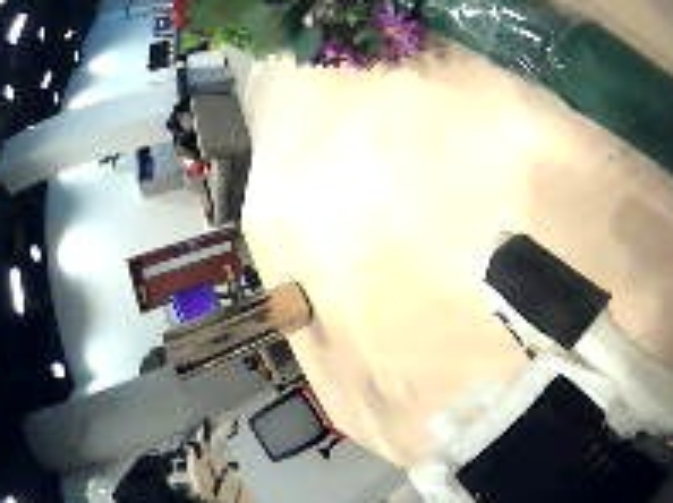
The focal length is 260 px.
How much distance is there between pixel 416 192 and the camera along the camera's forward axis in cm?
21.1

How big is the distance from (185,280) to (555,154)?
483.7 centimetres

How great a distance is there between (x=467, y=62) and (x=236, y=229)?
16.023ft

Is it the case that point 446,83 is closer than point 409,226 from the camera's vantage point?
Yes

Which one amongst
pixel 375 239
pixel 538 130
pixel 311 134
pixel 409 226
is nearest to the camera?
pixel 538 130

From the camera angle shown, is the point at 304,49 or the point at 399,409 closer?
the point at 304,49

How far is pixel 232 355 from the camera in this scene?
443mm

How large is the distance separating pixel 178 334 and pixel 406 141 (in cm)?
46.7

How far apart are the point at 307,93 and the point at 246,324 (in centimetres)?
39.2

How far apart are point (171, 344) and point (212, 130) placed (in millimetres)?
2967

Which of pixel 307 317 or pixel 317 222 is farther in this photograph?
pixel 307 317

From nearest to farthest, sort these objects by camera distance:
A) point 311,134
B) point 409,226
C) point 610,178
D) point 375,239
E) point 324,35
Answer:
point 610,178 → point 324,35 → point 409,226 → point 375,239 → point 311,134

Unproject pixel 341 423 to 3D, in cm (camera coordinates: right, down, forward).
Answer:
(-0.2, 51.0, 68.7)

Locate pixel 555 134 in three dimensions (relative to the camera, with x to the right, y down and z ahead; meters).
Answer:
(0.123, -0.068, 0.104)

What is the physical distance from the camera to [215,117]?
2.75 meters

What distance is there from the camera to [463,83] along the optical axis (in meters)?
0.14

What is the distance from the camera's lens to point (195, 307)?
1.87 metres

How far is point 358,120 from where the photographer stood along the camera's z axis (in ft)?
0.81

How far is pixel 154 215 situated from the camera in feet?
13.11

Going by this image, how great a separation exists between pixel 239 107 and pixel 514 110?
357.3 centimetres

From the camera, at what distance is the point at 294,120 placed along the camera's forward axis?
36.5 cm

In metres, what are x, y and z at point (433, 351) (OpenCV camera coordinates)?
(0.101, 0.110, 0.254)

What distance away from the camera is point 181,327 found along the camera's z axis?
0.43 meters
